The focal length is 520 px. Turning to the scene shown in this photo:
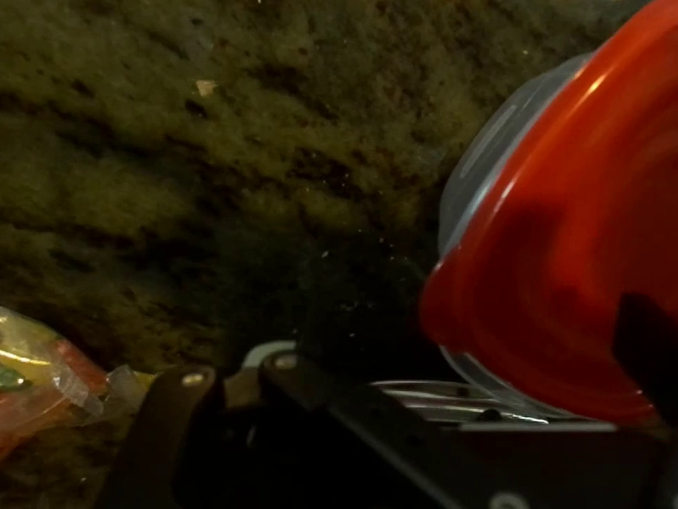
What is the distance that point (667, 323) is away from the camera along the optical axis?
128mm

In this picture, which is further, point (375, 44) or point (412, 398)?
point (412, 398)

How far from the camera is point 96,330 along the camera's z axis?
0.262 meters

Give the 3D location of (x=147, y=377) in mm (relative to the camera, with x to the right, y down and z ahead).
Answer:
(-99, 64, 277)

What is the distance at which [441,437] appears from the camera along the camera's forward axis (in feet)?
0.279

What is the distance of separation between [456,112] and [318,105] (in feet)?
0.220

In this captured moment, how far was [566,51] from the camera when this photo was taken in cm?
24.3

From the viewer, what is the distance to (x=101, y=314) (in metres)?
0.258

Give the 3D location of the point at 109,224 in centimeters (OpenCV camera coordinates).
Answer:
(-10.2, -1.3, 23.9)

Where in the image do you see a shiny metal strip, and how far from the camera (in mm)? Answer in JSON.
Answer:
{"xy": [456, 403], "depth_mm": 266}

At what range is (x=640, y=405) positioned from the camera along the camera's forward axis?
0.665 feet

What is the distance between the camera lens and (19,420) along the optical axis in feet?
0.749

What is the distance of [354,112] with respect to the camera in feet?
0.777

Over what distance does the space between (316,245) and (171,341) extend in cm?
9.0

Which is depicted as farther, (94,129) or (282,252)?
(282,252)

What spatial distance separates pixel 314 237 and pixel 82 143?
10.8cm

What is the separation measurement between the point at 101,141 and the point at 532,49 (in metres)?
0.196

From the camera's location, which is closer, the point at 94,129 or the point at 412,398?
the point at 94,129
